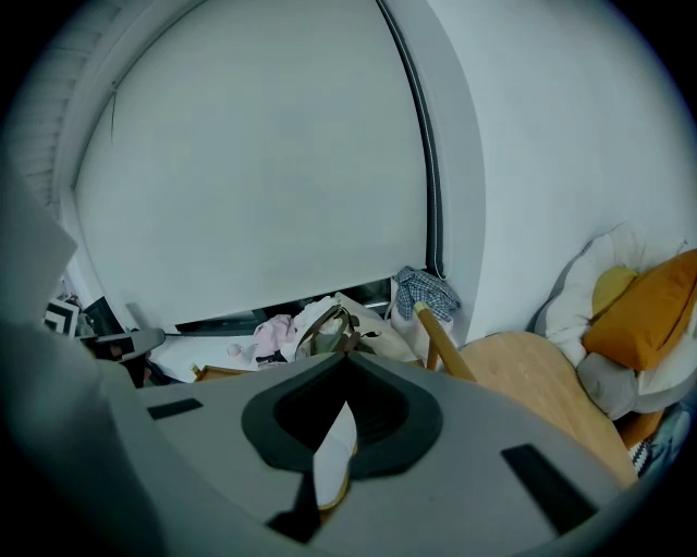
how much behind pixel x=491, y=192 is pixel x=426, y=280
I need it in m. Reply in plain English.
Pixel x=426, y=280 is 0.260 metres farther back.
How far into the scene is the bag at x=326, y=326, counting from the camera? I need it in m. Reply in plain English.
Maybe 0.609 metres.
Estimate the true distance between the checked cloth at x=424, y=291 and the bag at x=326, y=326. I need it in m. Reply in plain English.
0.386 metres
